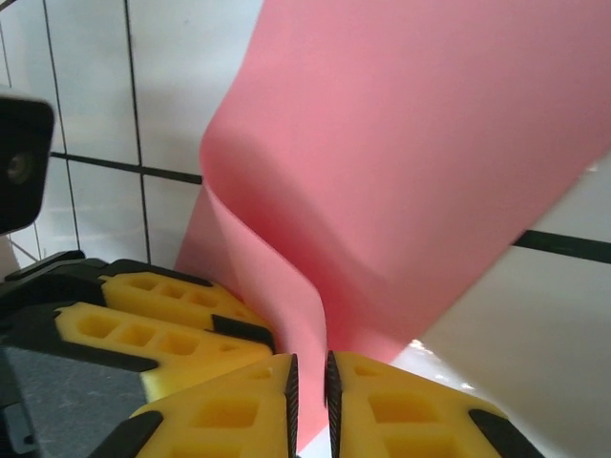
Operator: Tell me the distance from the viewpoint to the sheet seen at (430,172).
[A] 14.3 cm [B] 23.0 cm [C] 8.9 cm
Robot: C
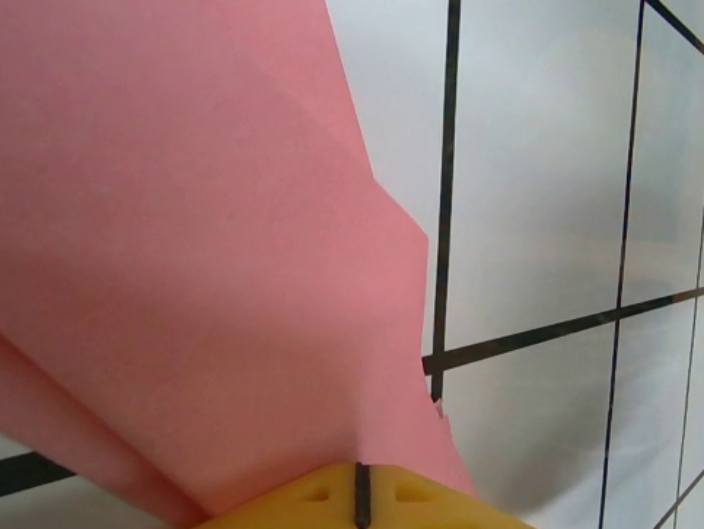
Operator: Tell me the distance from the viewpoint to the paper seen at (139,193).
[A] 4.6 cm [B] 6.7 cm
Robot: B
